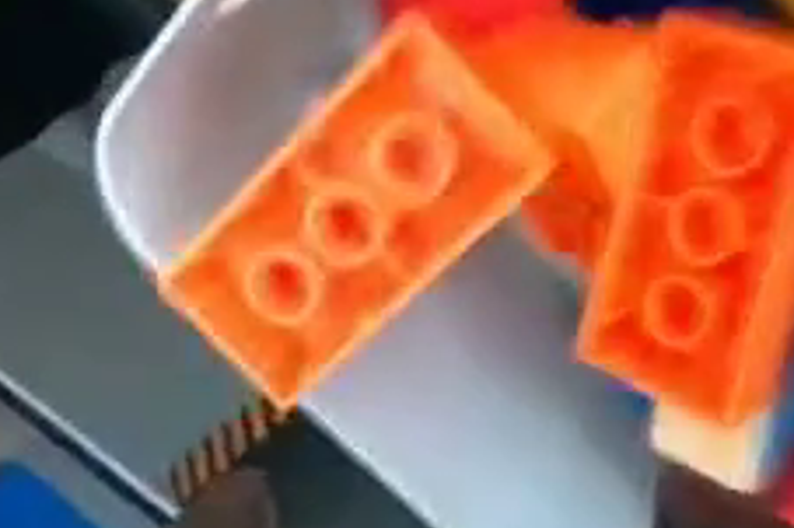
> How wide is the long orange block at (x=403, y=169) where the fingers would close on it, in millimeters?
around 32 mm
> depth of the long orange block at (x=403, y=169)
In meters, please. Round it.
around 0.19 m
